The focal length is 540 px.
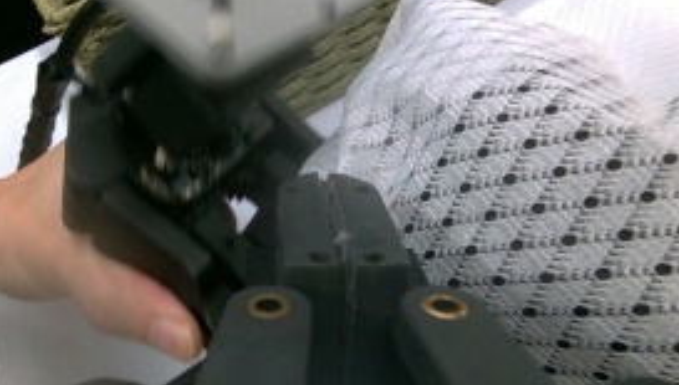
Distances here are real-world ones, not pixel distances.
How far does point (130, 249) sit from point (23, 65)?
0.397 m

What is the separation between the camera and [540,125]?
0.330 feet

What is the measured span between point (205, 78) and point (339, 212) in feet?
0.116

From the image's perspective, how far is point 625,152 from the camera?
9.5 centimetres

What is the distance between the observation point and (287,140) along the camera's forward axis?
0.173 m

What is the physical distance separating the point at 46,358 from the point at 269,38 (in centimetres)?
22.5

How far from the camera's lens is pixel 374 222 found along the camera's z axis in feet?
0.307

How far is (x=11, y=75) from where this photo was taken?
17.25 inches

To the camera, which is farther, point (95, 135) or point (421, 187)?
point (95, 135)

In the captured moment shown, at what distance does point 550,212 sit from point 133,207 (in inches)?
3.82

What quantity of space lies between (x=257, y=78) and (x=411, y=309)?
70 millimetres

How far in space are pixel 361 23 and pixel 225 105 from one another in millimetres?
215

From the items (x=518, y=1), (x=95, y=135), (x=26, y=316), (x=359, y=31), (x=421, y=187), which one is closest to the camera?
(x=421, y=187)

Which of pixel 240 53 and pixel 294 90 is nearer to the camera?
pixel 240 53

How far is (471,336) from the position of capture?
6.7 cm

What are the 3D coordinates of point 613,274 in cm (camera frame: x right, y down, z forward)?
(4.5, 1.3, 9.4)

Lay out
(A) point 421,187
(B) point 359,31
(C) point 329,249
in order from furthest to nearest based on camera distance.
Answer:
(B) point 359,31 > (A) point 421,187 > (C) point 329,249

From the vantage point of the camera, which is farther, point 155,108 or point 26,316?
point 26,316

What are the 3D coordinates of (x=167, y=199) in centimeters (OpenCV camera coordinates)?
(-4.6, 0.2, 13.9)

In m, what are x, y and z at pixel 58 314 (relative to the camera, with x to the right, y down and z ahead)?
(-0.147, 0.064, 0.266)

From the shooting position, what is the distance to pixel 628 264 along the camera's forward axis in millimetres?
94

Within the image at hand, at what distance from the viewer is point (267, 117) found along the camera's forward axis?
6.56 inches

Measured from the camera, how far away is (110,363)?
9.76 inches
